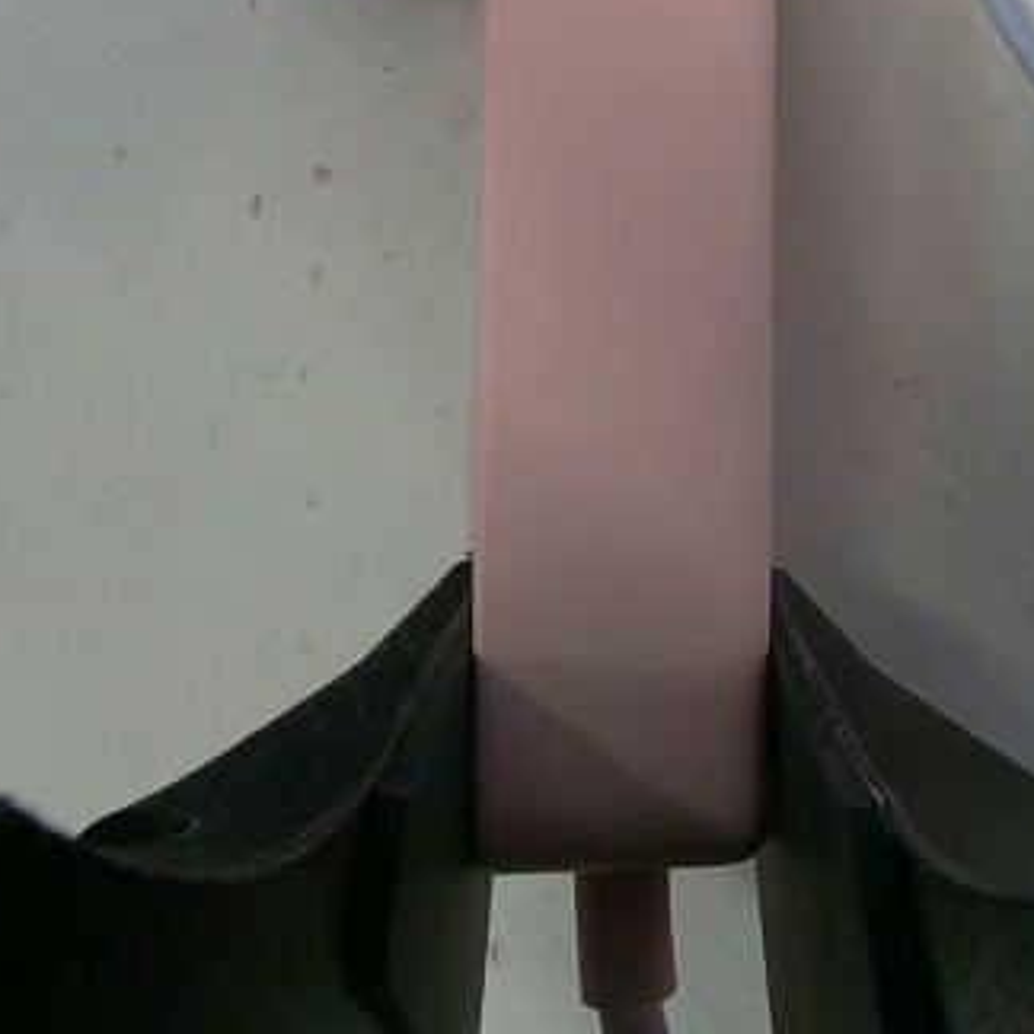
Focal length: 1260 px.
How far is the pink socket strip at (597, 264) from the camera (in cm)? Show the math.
True size ≈ 2.6 cm
Edges: (484, 263), (771, 266)
Apparent size = √((771 − 484)² + (266 − 263)²) = 287 px
Depth = focal length × true size / apparent size = 1260 × 2.6 / 287 = 11.4 cm
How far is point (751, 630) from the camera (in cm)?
11.3
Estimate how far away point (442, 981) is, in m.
0.100
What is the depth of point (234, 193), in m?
0.209
